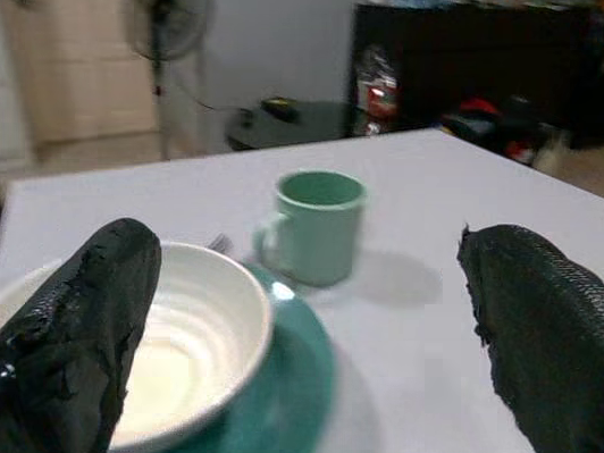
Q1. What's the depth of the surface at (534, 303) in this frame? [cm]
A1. 7.7

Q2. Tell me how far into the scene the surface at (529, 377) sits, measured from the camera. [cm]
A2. 8.1

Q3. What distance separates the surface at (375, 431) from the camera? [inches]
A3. 10.9

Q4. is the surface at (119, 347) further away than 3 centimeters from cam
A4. Yes.

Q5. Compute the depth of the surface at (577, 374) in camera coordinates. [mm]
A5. 69

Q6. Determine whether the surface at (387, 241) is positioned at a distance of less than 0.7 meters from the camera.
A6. Yes.

